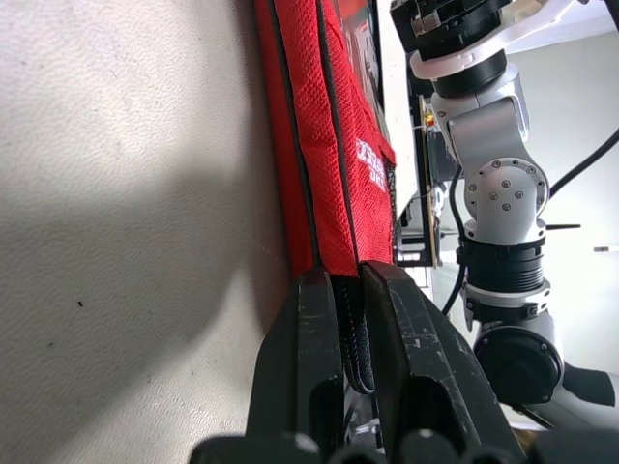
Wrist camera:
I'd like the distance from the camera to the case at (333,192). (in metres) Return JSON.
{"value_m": 0.108}
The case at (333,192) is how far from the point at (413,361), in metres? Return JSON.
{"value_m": 0.057}
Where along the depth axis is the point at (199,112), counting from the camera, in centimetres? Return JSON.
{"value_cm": 11.4}
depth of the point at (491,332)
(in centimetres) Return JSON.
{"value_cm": 29.0}
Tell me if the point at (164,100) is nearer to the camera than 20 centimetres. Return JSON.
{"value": true}
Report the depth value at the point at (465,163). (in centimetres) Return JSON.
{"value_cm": 27.0}
